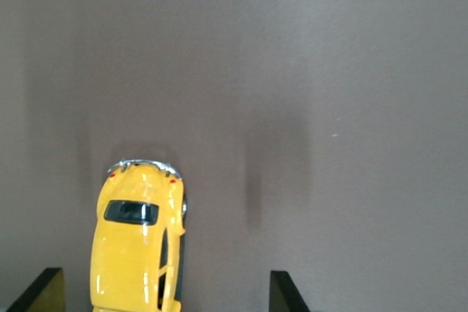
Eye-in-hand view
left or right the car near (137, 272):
Left
